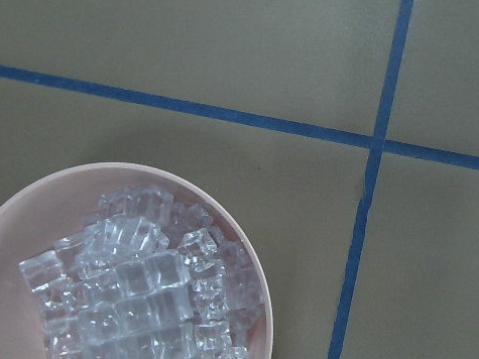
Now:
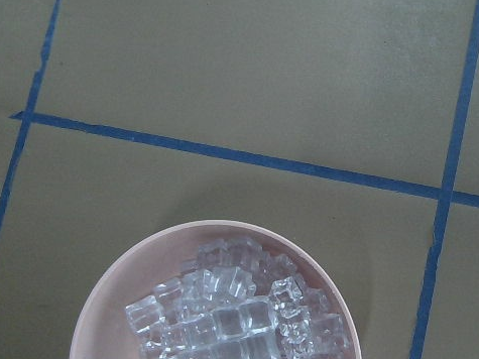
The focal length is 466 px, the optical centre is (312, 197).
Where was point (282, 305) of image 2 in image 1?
[194, 258]
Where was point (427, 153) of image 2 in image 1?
[359, 99]
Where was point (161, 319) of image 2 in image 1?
[63, 276]
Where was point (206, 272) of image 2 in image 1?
[107, 223]
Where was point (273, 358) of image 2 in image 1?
[184, 316]
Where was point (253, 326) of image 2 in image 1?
[163, 282]
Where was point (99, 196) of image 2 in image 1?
out of view
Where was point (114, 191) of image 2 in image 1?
[16, 139]
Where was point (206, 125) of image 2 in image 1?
[119, 66]
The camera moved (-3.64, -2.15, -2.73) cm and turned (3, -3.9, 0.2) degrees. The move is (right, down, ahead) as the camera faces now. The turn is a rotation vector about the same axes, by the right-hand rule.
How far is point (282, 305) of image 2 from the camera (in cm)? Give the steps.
Match in image 1: (194, 258)
Lens distortion: small
Without the rotation = (194, 258) rotated by (-3, 3.9, -0.2) degrees = (227, 282)
Shift in x = 227 - 282 = -55 px
Pixels from centre = 227 - 312 = -85 px
Depth = (focal length * move right - pixels from centre * move ahead) / shift = (466 * (-3.64) - (-85) * (-2.73)) / (-55) = (-1696.24 - 232.05) / (-55) = -1928.29 / (-55) = 35.1 cm
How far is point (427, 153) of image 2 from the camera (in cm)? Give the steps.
Match in image 1: (359, 99)
Lens distortion: small
Without the rotation = (359, 99) rotated by (-3, 3.9, -0.2) degrees = (390, 123)
Shift in x = 390 - 427 = -37 px
Pixels from centre = 390 - 312 = 78 px
Depth = (focal length * move right - pixels from centre * move ahead) / shift = (466 * (-3.64) - 78 * (-2.73)) / (-37) = (-1696.24 - (-212.94)) / (-37) = -1483.3 / (-37) = 40.1 cm
